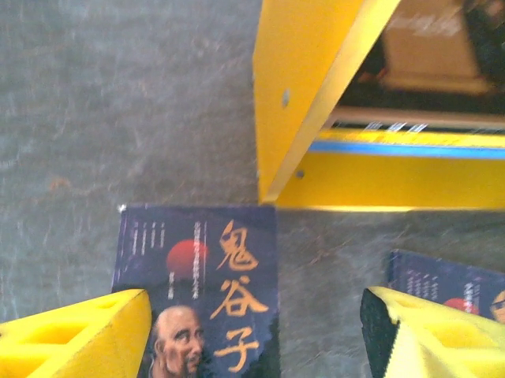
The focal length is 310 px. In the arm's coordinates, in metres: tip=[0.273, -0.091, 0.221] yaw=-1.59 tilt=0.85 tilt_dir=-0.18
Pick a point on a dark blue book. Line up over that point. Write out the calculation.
Dark blue book: pixel (203, 261)
Spot straight below the gripper: (216, 312)
Gap right in the picture ≈ -0.013 m
Gap up in the picture ≈ 0.043 m
Picture right, in the arm's axes = (cos(yaw), sin(yaw)) = (cos(-1.59), sin(-1.59)) = (-0.019, -1.000)
Picture up, in the arm's axes = (-sin(yaw), cos(yaw)) = (1.000, -0.019)
Move = gap right × picture right + gap up × picture up = -0.013 × (-0.019, -1.000) + 0.043 × (1.000, -0.019) = (0.043, 0.012) m
Target = tip + move = (0.273, -0.091) + (0.043, 0.012) = (0.316, -0.079) m
Length of the move = √(0.043² + 0.012²) = 0.045 m
Lined up before moving (within 0.02 m)? 0.045 ≥ 0.02, so no
